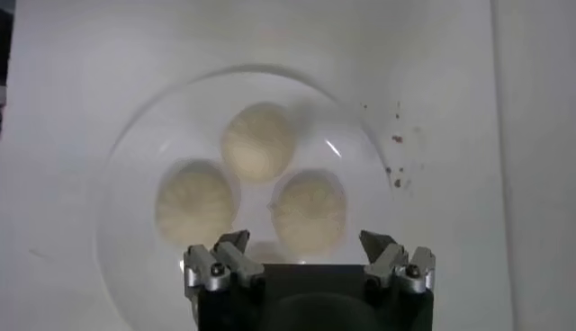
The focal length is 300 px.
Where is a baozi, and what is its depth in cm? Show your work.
Location: (259, 142)
Endpoints: (232, 167), (287, 118)
Size in the image = sqrt((287 - 232)**2 + (167 - 118)**2) = 74 px
Actual size ~ 8.4 cm
Depth = focal length * actual size / size in the image = 300 * 8.4 / 74 = 34.1 cm
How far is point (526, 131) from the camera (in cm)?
38.3
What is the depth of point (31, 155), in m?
0.304
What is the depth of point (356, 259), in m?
0.343
